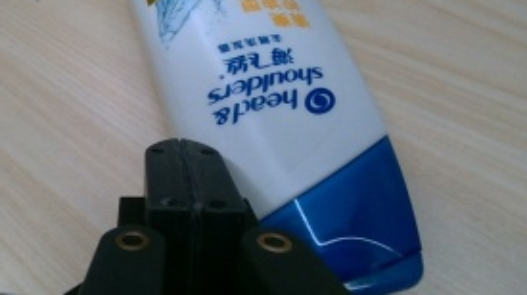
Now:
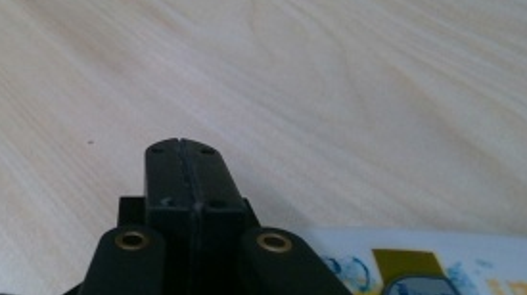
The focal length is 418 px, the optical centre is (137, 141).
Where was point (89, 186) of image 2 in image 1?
[37, 27]
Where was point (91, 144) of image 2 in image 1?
[38, 1]
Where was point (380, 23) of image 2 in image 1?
out of view
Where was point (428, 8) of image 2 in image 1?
out of view
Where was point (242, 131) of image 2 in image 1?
out of view
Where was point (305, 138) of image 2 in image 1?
out of view
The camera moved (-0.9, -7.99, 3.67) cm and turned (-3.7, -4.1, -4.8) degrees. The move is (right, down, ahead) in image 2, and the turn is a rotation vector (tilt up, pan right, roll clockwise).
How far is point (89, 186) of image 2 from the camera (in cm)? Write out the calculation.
In image 1: (37, 27)
Lens distortion: small
Without the rotation = (37, 27) rotated by (3.7, 4.1, 4.8) degrees = (77, -8)
Parallax in y = -8 − 186 = -194 px
Pixels from centre = -8 − 141 = -149 px
Depth = (focal length × move down − pixels from centre × move ahead) / parallax = (418 × (-7.99) − (-149) × 3.67) / (-194) = (-3339.82 − (-546.83)) / (-194) = -2792.99 / (-194) = 14.4 cm
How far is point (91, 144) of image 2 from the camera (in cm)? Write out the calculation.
In image 1: (38, 1)
Lens distortion: small
Without the rotation = (38, 1) rotated by (3.7, 4.1, 4.8) degrees = (80, -34)
Parallax in y = -34 − 144 = -178 px
Pixels from centre = -34 − 141 = -175 px
Depth = (focal length × move down − pixels from centre × move ahead) / parallax = (418 × (-7.99) − (-175) × 3.67) / (-178) = (-3339.82 − (-642.25)) / (-178) = -2697.57 / (-178) = 15.2 cm
